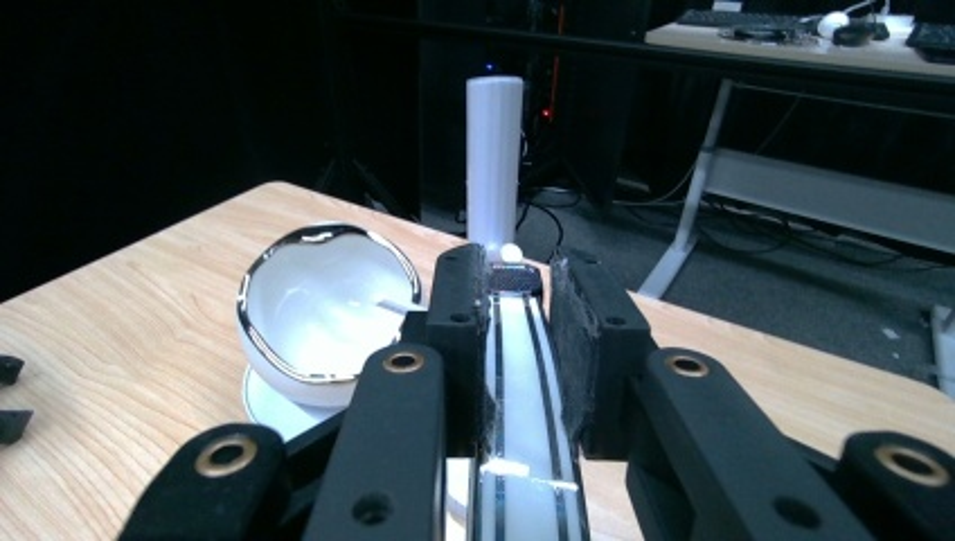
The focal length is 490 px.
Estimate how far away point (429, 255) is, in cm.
55.1
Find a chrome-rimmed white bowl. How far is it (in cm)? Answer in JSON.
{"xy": [329, 287], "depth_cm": 39.2}
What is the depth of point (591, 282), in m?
0.091
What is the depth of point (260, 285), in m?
0.348
